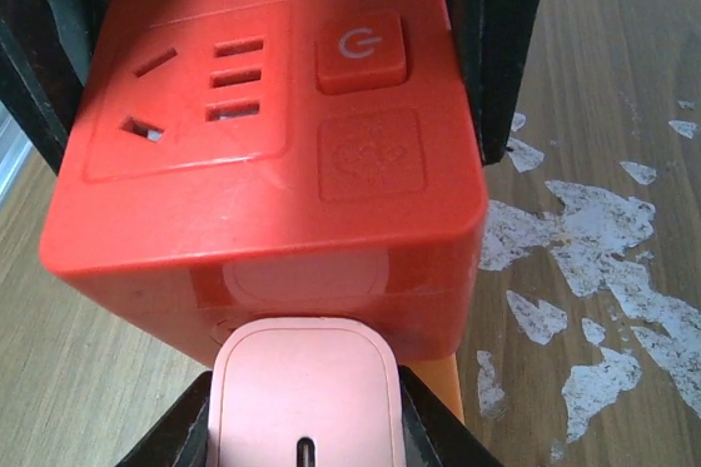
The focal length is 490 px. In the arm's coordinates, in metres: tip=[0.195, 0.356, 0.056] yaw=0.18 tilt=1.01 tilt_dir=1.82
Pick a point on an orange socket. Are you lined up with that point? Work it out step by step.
Orange socket: pixel (271, 160)
Going straight down, the gripper lands at: (304, 396)
Gap right in the picture ≈ 0.001 m
Gap up in the picture ≈ 0.019 m
Picture right, in the arm's axes = (cos(yaw), sin(yaw)) = (cos(0.18), sin(0.18)) = (0.984, 0.179)
Picture up, in the arm's axes = (-sin(yaw), cos(yaw)) = (-0.179, 0.984)
Move = gap right · picture right + gap up · picture up = 0.001 · (0.984, 0.179) + 0.019 · (-0.179, 0.984) = (-0.002, 0.019) m
New position = tip + move = (0.195, 0.356) + (-0.002, 0.019) = (0.193, 0.375) m
Length of the move = √((-0.002)² + 0.019²) = 0.019 m
Lined up (within 0.02 m)? 0.019 < 0.02, so yes
